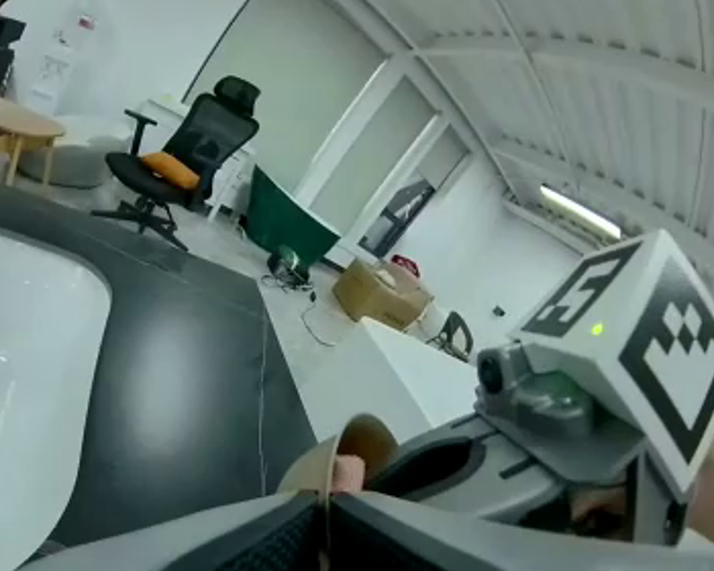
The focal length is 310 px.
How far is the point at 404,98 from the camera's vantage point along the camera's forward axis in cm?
364.6

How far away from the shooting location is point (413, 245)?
4784mm

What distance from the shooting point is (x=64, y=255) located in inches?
8.87

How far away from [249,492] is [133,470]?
0.076 meters

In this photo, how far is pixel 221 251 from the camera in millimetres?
2406

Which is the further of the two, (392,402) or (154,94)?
(154,94)

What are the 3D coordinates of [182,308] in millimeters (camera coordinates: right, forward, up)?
(-174, 279, -19)

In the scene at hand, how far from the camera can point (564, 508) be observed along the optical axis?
0.266 ft

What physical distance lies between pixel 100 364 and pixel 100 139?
2426 millimetres

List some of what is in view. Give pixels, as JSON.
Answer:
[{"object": "cloth", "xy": [347, 474]}]

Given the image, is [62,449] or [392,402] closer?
[62,449]

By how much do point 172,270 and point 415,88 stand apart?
4.228 metres

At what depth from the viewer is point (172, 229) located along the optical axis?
1906mm

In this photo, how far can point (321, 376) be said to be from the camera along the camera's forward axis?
1.361 meters

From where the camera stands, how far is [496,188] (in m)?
4.898

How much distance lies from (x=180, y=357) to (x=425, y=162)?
15.168 feet

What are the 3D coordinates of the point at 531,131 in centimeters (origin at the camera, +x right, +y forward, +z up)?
(210.7, 342.6, 190.6)

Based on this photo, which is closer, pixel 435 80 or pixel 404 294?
pixel 404 294
